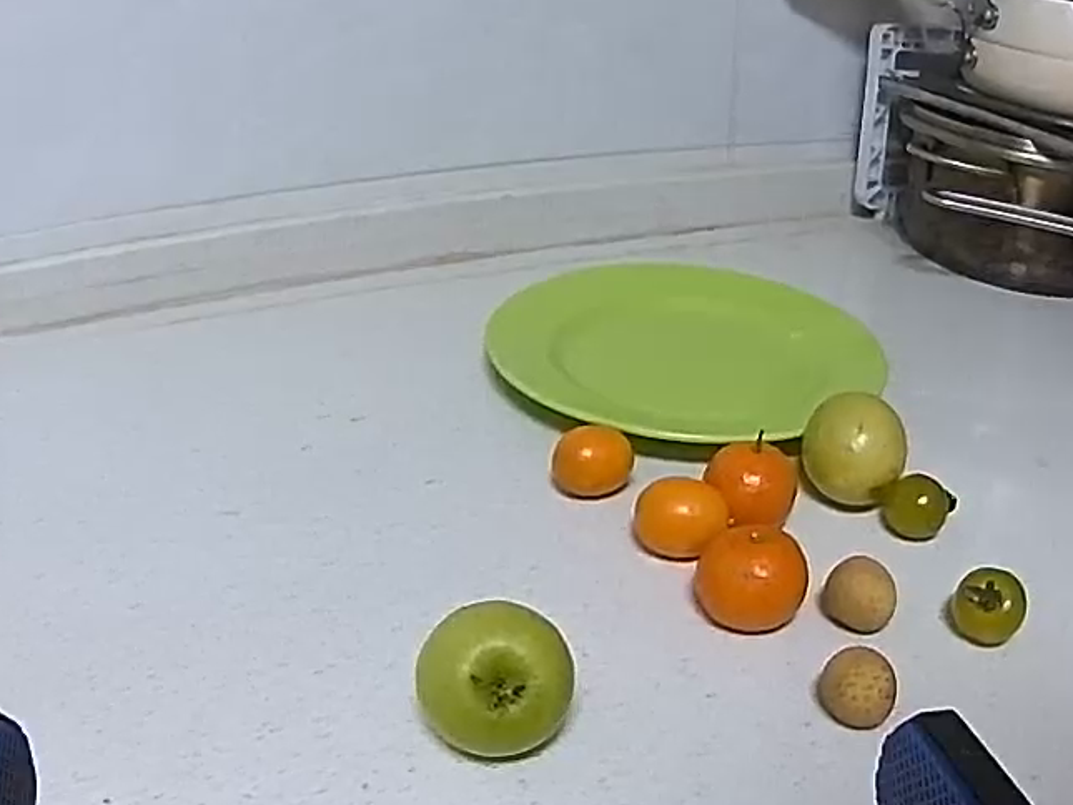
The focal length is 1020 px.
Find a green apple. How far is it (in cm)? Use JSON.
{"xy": [494, 679], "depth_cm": 30.3}
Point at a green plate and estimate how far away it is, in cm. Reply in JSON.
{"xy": [686, 350], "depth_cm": 57.1}
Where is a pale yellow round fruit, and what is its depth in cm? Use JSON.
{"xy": [855, 446], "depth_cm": 41.8}
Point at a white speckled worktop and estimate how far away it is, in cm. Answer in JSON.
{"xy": [137, 629], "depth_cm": 37.2}
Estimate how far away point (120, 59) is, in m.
0.58
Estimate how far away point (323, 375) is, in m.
0.56
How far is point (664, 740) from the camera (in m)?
0.32
